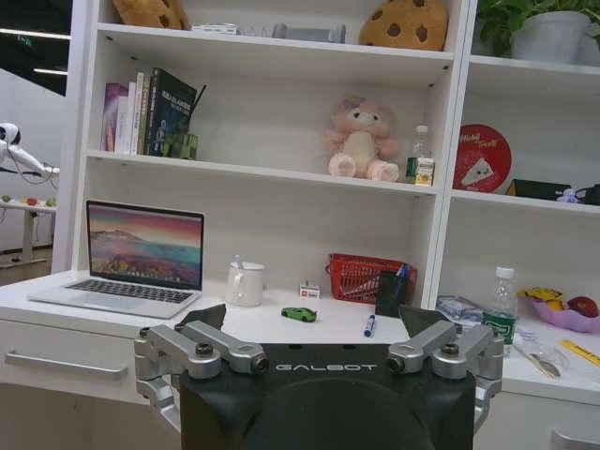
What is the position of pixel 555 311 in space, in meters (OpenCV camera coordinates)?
(0.732, 0.235, 1.026)

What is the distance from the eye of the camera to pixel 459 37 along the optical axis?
3.051 ft

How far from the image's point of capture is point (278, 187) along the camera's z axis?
3.994ft

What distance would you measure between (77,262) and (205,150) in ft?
1.697

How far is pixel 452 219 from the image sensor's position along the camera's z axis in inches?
46.97

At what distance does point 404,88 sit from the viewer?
116.5 centimetres

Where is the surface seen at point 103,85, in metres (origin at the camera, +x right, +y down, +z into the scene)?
(-0.555, -0.413, 1.052)

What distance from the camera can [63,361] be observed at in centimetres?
69.4

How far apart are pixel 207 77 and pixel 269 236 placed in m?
0.570

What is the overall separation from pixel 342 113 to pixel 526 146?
1.966 feet

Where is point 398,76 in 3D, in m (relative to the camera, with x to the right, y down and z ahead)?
(0.304, -0.448, 1.075)

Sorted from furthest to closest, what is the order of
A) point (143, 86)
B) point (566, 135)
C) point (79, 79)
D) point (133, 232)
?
point (79, 79) > point (566, 135) > point (143, 86) > point (133, 232)

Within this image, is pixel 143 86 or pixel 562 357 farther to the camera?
pixel 143 86

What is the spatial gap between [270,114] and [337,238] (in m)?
0.463

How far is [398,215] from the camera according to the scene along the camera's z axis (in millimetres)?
1196

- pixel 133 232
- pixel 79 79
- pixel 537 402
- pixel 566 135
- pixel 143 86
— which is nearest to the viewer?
pixel 537 402

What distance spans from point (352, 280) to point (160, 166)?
670 millimetres

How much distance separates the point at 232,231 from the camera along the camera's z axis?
123.9 centimetres

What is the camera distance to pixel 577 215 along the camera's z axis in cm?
107.0

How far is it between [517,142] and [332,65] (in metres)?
0.640

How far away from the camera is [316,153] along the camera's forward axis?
1204mm

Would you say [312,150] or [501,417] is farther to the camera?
[312,150]

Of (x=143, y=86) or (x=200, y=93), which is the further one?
(x=200, y=93)
